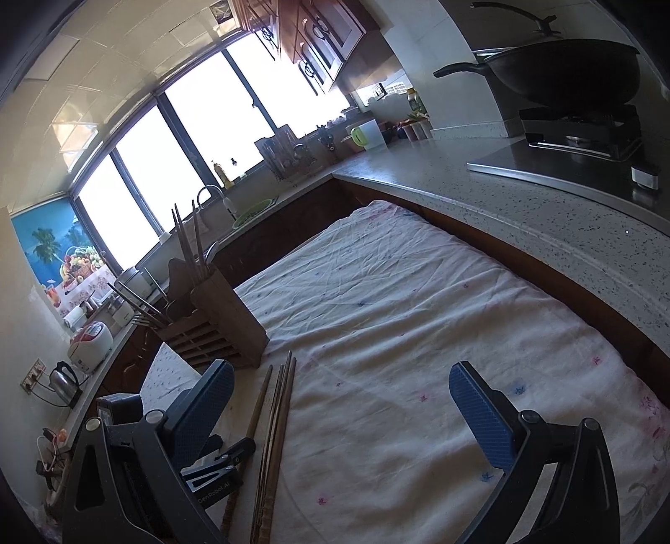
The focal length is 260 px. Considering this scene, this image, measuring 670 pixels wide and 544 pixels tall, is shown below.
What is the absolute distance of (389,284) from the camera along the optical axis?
33.4cm

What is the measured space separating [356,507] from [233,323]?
0.876ft

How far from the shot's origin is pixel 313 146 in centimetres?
151.3

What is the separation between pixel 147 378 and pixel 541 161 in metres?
0.95

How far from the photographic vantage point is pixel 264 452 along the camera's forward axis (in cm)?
20.9

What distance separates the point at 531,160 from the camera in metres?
0.27

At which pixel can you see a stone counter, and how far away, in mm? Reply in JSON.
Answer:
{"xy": [523, 196], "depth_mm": 230}

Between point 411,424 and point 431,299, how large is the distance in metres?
0.14

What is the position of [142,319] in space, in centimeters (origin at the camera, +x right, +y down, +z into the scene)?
(-31.5, 5.1, 32.0)

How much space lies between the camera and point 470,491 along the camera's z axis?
0.11 meters

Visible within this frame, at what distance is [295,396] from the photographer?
0.844ft

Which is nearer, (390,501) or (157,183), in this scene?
(390,501)

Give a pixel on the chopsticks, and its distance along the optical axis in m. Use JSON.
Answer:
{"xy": [277, 430], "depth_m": 0.225}

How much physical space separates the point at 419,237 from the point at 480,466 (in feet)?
1.09

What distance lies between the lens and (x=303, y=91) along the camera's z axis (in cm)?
157.4

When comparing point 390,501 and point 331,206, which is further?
point 331,206

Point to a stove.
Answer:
(578, 138)

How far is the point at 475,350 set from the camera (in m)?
0.20

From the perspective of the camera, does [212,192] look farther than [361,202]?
Yes

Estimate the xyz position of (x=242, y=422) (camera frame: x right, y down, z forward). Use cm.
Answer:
(-11.7, 16.0, 26.1)
